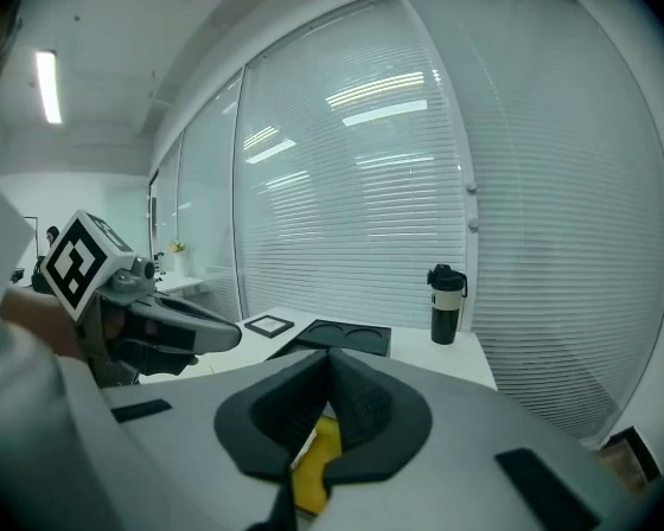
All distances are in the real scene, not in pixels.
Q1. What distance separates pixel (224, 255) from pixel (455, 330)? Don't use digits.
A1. one hundred eighteen centimetres

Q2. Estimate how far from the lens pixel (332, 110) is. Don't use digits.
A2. fifty-seven centimetres

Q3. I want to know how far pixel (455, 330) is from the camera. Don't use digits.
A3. forty-one centimetres

